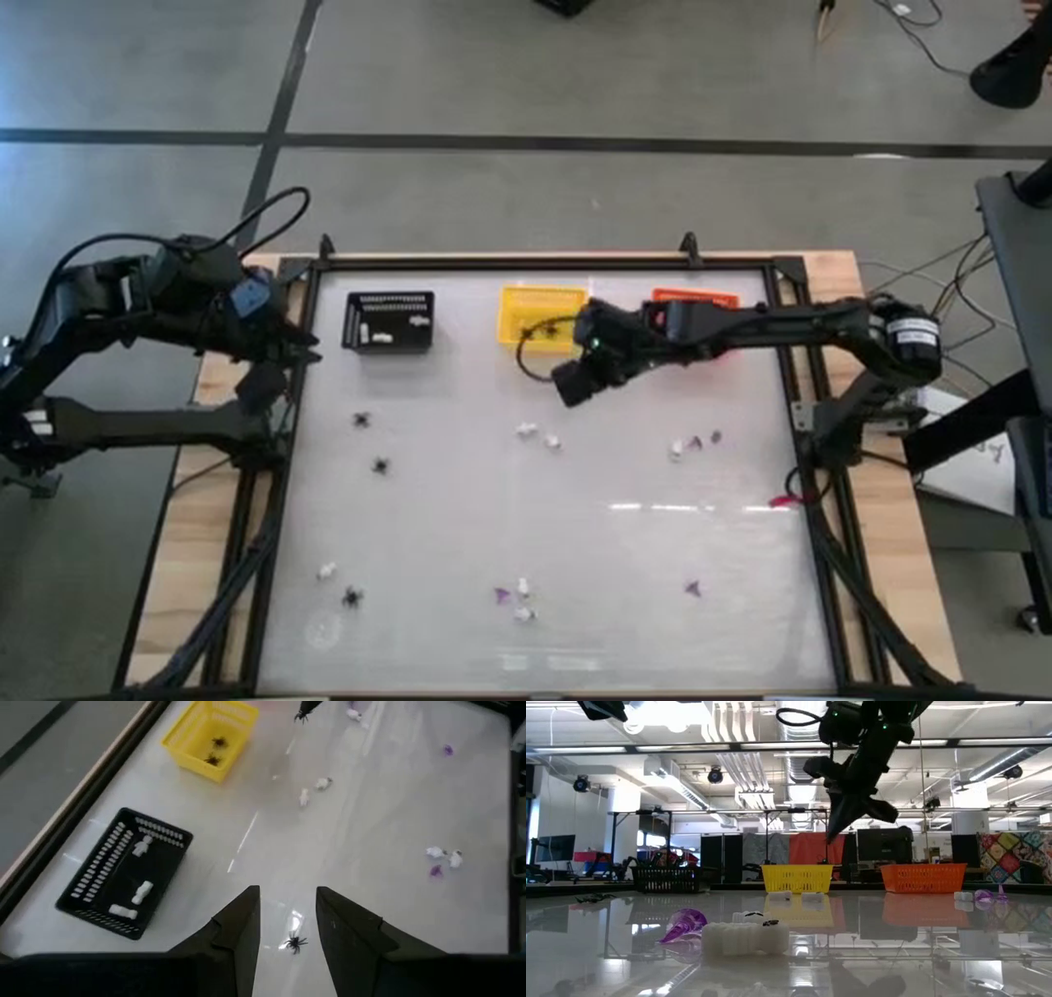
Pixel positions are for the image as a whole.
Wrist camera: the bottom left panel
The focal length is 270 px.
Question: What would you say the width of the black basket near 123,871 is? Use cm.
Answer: approximately 10.8 centimeters

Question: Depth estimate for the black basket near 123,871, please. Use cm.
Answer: approximately 39.1 centimeters

